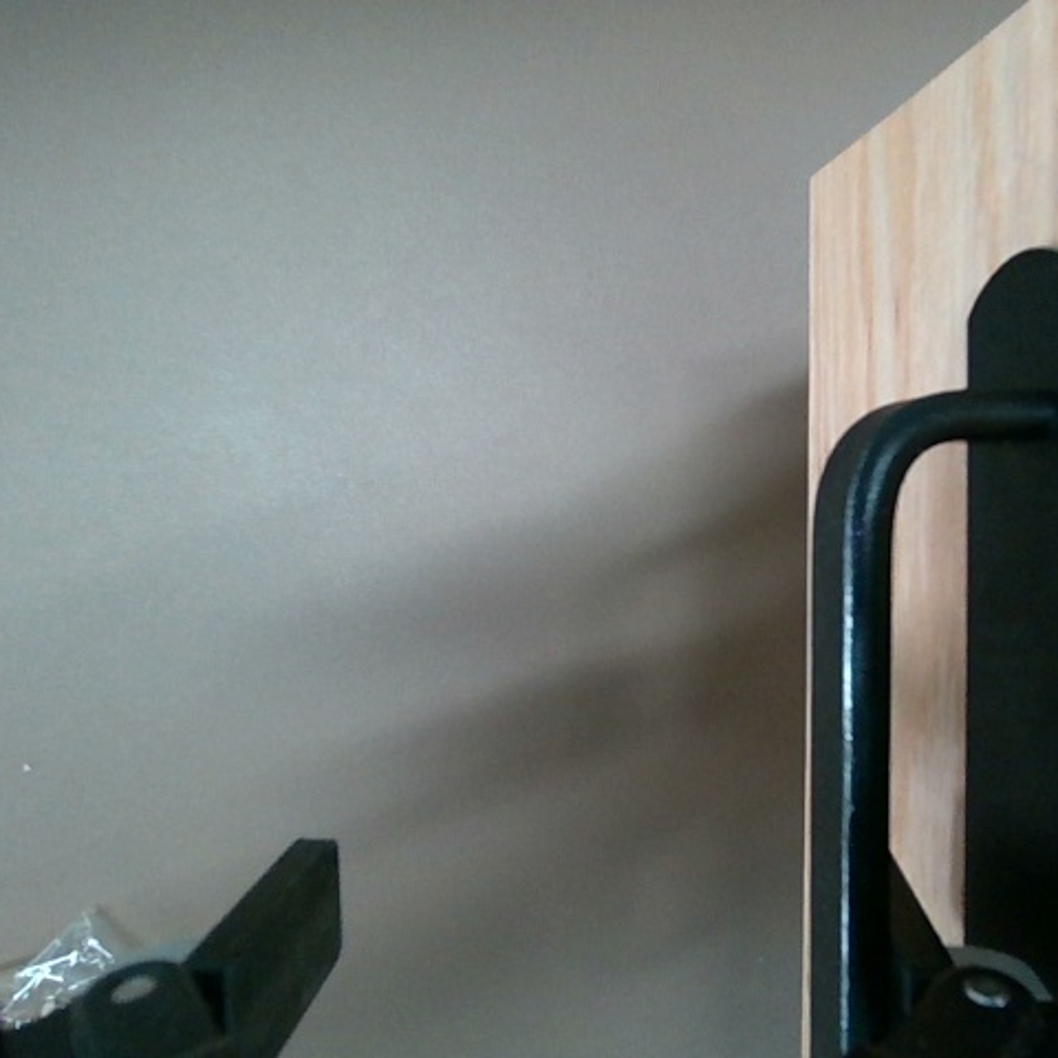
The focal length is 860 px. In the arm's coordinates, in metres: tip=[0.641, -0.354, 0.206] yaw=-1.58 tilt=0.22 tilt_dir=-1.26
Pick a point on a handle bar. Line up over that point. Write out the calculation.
Handle bar: pixel (849, 662)
Where the gripper would land: (513, 620)
Gap right in the image ~ 0.028 m
Gap up in the image ~ 0.041 m (measured in the arm's xy plane; from this camera angle, the point appears below the landing spot)
Image right, in the arm's axes = (cos(yaw), sin(yaw)) = (cos(-1.58), sin(-1.58)) = (-0.009, -1.000)
Image up, in the arm's axes = (-sin(yaw), cos(yaw)) = (1.000, -0.009)
Move = gap right * image right + gap up * image up = 0.028 * (-0.009, -1.000) + 0.041 * (1.000, -0.009) = (0.041, -0.028) m
Goal = tip + move = (0.641, -0.354) + (0.041, -0.028) = (0.682, -0.382) m
Distance to move = sqrt(0.041**2 + (-0.028)**2) = 0.050 m
Already lined up (within 0.02 m)? 0.050 >= 0.02, so no
